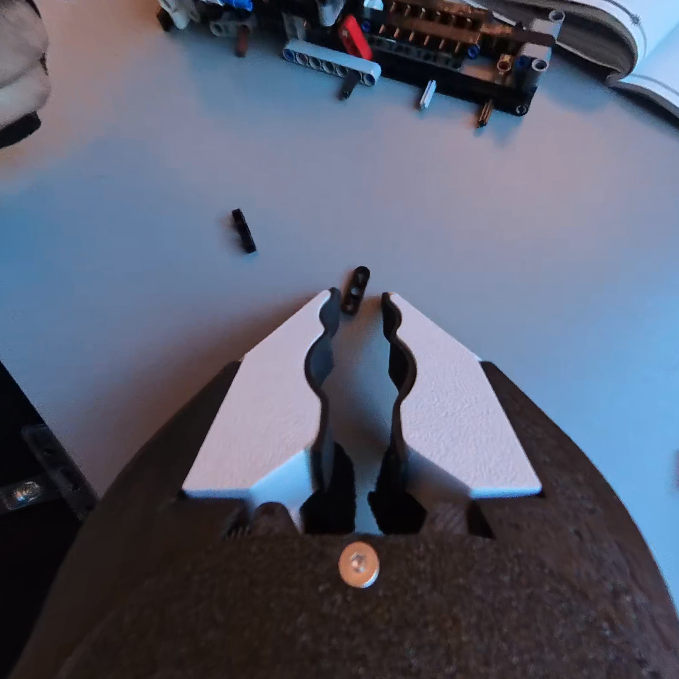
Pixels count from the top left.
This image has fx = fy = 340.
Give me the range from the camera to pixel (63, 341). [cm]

About 16.4 cm

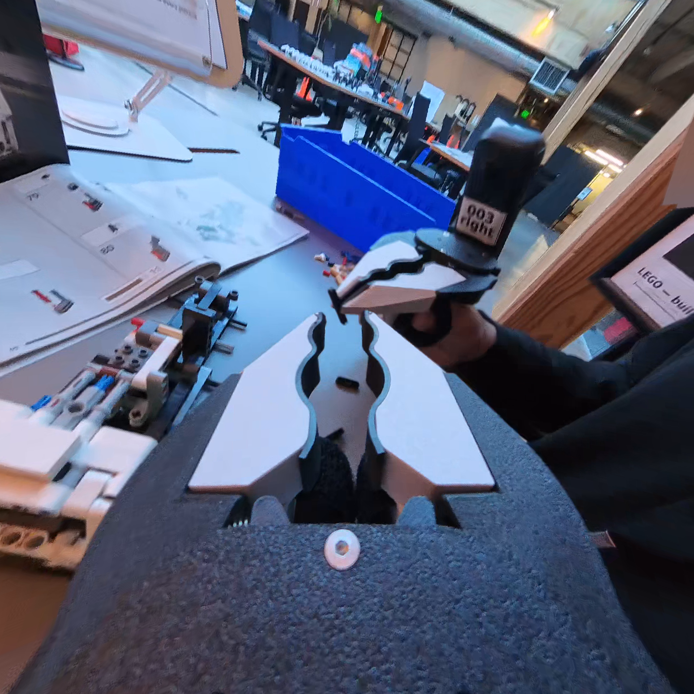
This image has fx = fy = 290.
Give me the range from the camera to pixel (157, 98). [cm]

About 251.3 cm

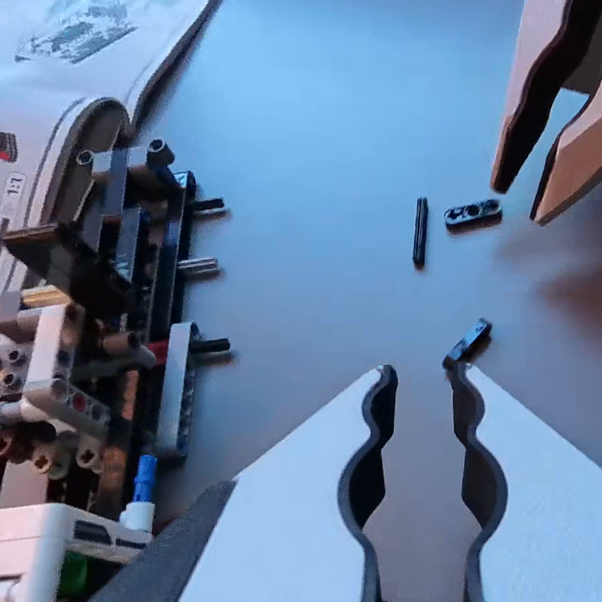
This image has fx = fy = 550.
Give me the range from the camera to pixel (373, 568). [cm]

About 7.2 cm

